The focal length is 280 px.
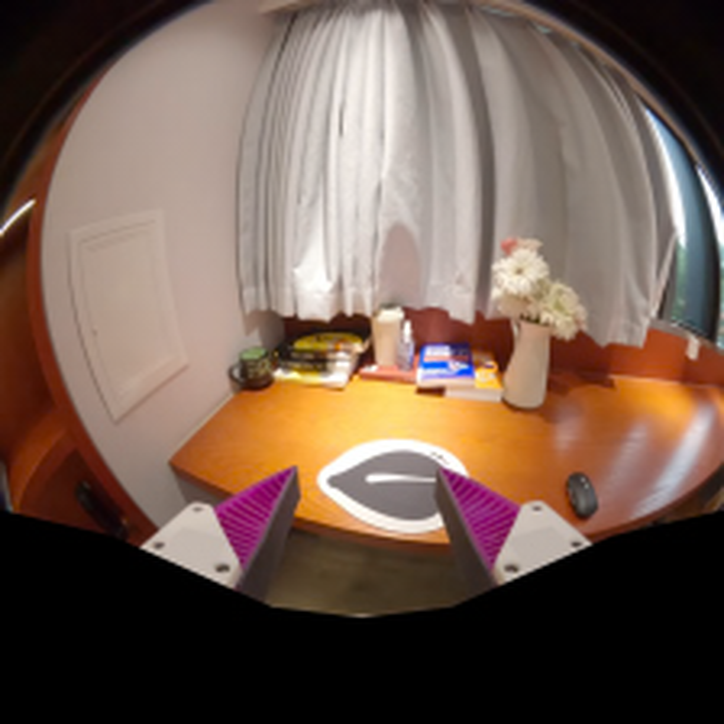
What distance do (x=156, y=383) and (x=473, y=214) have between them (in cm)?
76.5

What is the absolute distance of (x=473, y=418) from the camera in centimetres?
60.0

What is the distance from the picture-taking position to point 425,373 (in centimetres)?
69.9

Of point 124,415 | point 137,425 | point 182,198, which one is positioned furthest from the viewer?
point 182,198

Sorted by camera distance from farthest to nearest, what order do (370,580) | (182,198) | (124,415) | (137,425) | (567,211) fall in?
(370,580)
(567,211)
(182,198)
(137,425)
(124,415)

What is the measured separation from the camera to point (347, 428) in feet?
1.973

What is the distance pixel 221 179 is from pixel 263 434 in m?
0.646

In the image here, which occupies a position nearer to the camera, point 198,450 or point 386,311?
point 198,450

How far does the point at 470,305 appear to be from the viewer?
61.4cm

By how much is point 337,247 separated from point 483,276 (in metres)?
0.362

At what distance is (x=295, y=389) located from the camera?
2.472 feet

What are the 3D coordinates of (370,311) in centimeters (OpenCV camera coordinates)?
(1.8, -12.1, 68.8)

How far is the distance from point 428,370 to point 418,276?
0.807ft

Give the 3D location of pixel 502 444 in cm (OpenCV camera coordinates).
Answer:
(28.9, 17.2, 51.6)

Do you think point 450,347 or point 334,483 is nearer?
point 334,483

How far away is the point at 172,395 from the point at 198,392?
0.085 meters

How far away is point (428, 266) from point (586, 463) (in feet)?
2.090

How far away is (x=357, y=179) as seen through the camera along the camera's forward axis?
21.63 inches

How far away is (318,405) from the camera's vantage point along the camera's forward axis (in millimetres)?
680

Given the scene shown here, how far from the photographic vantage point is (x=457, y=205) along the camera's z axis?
55.7 centimetres

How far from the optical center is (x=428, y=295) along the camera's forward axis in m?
0.770

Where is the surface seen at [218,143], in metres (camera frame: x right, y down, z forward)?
(-0.371, -0.558, 0.480)

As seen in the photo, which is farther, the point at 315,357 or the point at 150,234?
the point at 315,357
